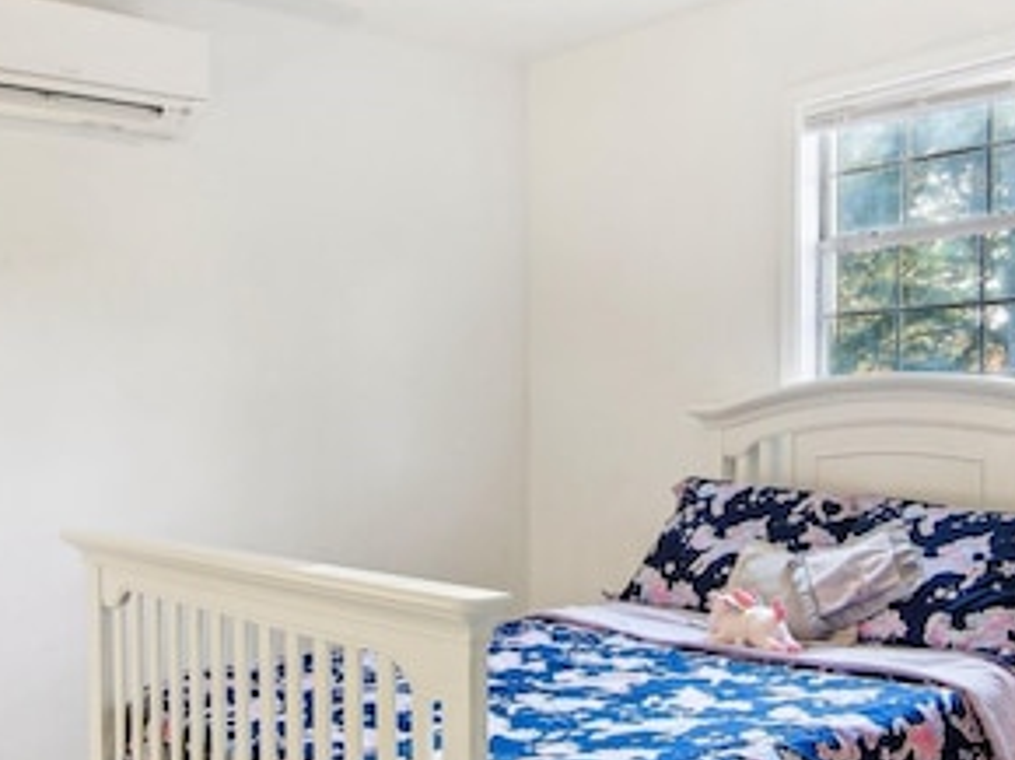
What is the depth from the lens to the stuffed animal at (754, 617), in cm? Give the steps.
Edge pixels: (709, 627), (799, 643)
Actual size across the line of sight: about 21.1 cm
Size in pixels = sqrt((799 - 709)^2 + (643 - 627)^2) = 91 px
Focal length: about 1250 px
Depth = focal length * actual size / size in pixels = 1250 * 21.1 / 91 = 289.8 cm
